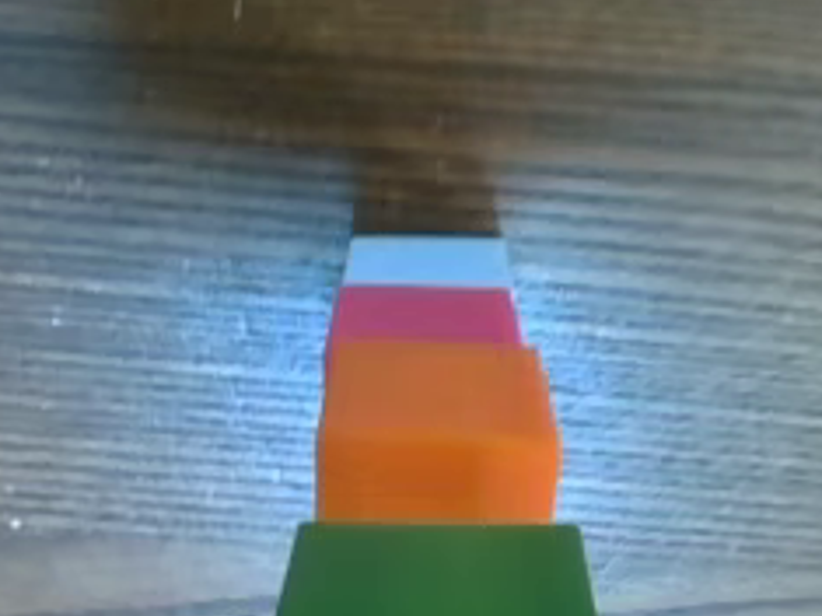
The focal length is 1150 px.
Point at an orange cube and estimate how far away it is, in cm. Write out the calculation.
Position in the image: (442, 439)
Opposite edges: (323, 430), (554, 430)
Size in pixels = 554 - 323 = 231 px
True size ≈ 2.4 cm
Distance from the camera = focal length × true size / size in pixels = 1150 × 2.4 / 231 = 11.9 cm
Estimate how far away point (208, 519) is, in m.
0.208
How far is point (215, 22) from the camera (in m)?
0.178
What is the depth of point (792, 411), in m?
0.203
